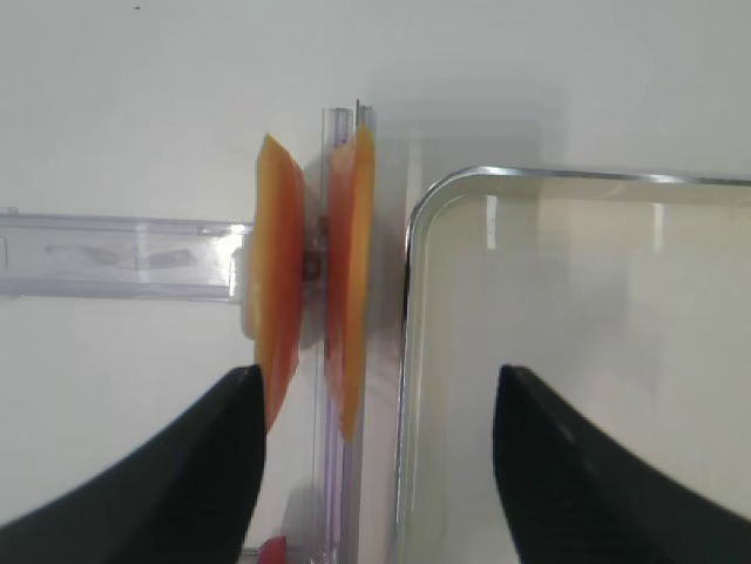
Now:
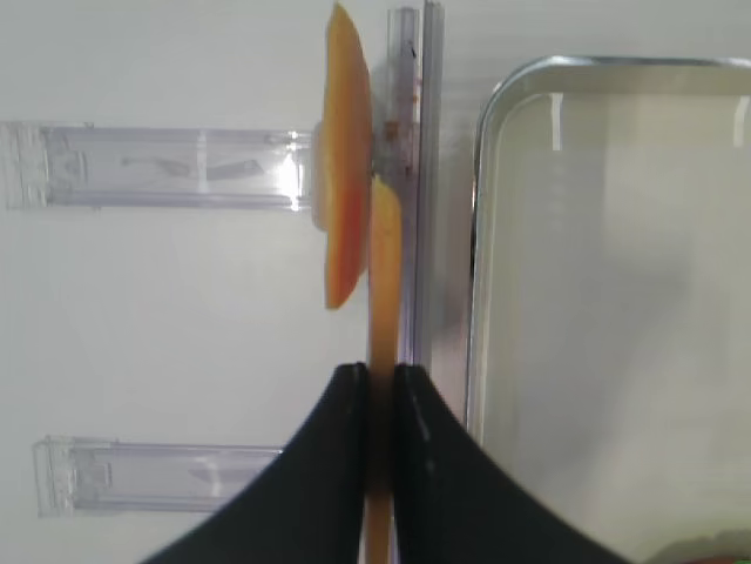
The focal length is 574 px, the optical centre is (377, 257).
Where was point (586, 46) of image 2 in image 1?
[515, 151]
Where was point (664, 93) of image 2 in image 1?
[589, 198]
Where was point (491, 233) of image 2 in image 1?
[424, 327]
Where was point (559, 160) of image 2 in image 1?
[490, 258]
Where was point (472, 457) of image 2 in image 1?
on the gripper
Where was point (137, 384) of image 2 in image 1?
[55, 479]
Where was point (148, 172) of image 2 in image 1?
[73, 260]
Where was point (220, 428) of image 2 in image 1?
hidden
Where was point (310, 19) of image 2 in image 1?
[246, 114]
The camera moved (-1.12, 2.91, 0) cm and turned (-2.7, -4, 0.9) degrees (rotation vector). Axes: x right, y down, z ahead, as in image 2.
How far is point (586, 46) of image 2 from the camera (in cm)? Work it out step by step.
In image 1: (515, 151)
Lens distortion: small
Corrected for the turn = (515, 151) rotated by (2.7, 4, -0.9) degrees = (558, 118)
Parallax in y = 118 - 46 = 72 px
Pixels from centre = 118 - 257 = -139 px
Depth = (focal length × move down - pixels from centre × move ahead) / parallax = (574 × 2.91 - (-139) × 0) / 72 = (1670.34 - 0) / 72 = 1670.34 / 72 = 23.2 cm
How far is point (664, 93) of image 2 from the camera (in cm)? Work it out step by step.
In image 1: (589, 198)
Lens distortion: small
Corrected for the turn = (589, 198) rotated by (2.7, 4, -0.9) degrees = (636, 165)
Parallax in y = 165 - 93 = 72 px
Pixels from centre = 165 - 257 = -92 px
Depth = (focal length × move down - pixels from centre × move ahead) / parallax = (574 × 2.91 - (-92) × 0) / 72 = (1670.34 - 0) / 72 = 1670.34 / 72 = 23.2 cm
